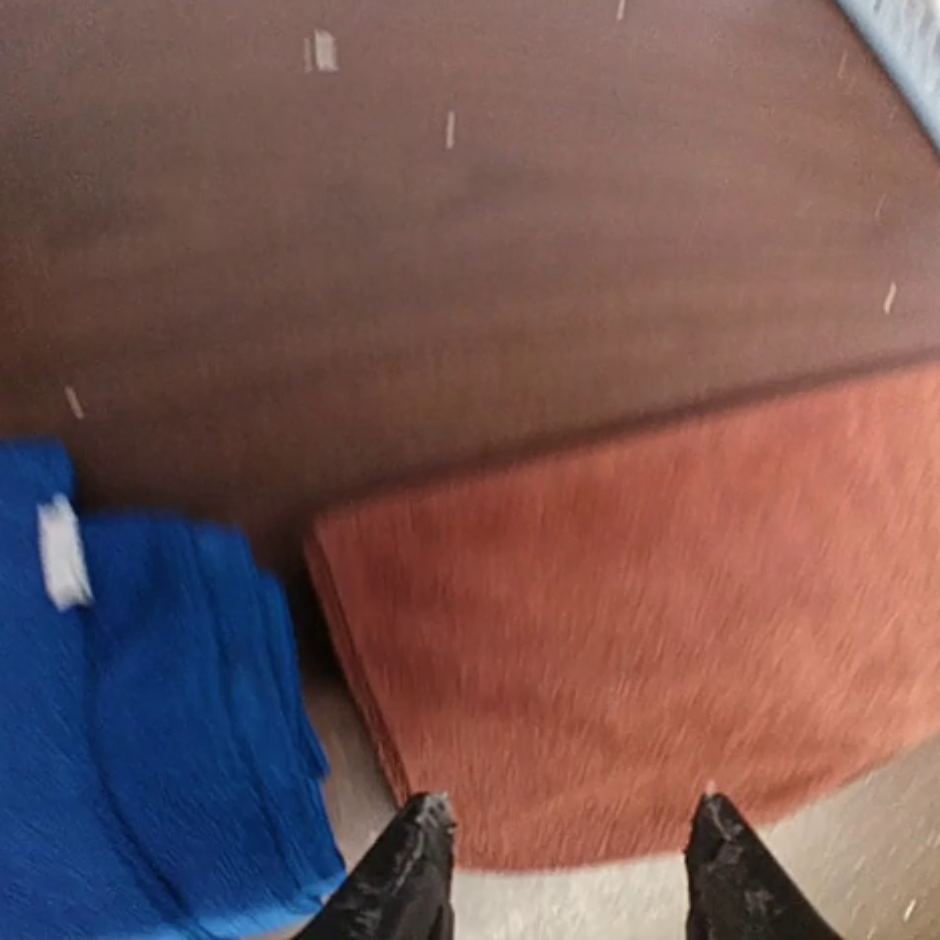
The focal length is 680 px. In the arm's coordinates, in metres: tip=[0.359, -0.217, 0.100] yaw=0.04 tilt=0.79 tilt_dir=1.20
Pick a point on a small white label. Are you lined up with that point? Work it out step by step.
Small white label: at (67, 582)
Spot straight below the gripper: (453, 761)
Error right in the image ≈ -0.094 m
Error up in the image ≈ 0.036 m
Image right, in the arm's axes = (cos(yaw), sin(yaw)) = (cos(0.04), sin(0.04)) = (0.999, 0.040)
Image up, in the arm's axes = (-sin(yaw), cos(yaw)) = (-0.040, 0.999)
Move = error right × image right + error up × image up = -0.094 × (0.999, 0.040) + 0.036 × (-0.040, 0.999) = (-0.095, 0.032) m
New position = tip + move = (0.359, -0.217) + (-0.095, 0.032) = (0.264, -0.185) m
Distance to move = √((-0.095)² + 0.032²) = 0.100 m
Lined up (within 0.02 m)? 0.100 ≥ 0.02, so no
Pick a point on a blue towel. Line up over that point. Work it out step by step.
Blue towel: at (111, 759)
Spot straight below the gripper: (453, 761)
Error right in the image ≈ -0.077 m
Error up in the image ≈ 0.002 m
Image right, in the arm's axes = (cos(yaw), sin(yaw)) = (cos(0.04), sin(0.04)) = (0.999, 0.040)
Image up, in the arm's axes = (-sin(yaw), cos(yaw)) = (-0.040, 0.999)
Move = error right × image right + error up × image up = -0.077 × (0.999, 0.040) + 0.002 × (-0.040, 0.999) = (-0.077, -0.001) m
New position = tip + move = (0.359, -0.217) + (-0.077, -0.001) = (0.282, -0.218) m
Distance to move = √((-0.077)² + (-0.001)²) = 0.077 m
Lined up before moving (within 0.02 m)? 0.077 ≥ 0.02, so no
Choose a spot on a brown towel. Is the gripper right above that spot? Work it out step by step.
Brown towel: at (751, 598)
Spot straight below the gripper: (453, 761)
Error right in the image ≈ 0.098 m
Error up in the image ≈ 0.047 m
Image right, in the arm's axes = (cos(yaw), sin(yaw)) = (cos(0.04), sin(0.04)) = (0.999, 0.040)
Image up, in the arm's axes = (-sin(yaw), cos(yaw)) = (-0.040, 0.999)
Move = error right × image right + error up × image up = 0.098 × (0.999, 0.040) + 0.047 × (-0.040, 0.999) = (0.096, 0.051) m
New position = tip + move = (0.359, -0.217) + (0.096, 0.051) = (0.455, -0.166) m
Distance to move = √(0.096² + 0.051²) = 0.109 m
Lined up (within 0.02 m)? 0.109 ≥ 0.02, so no
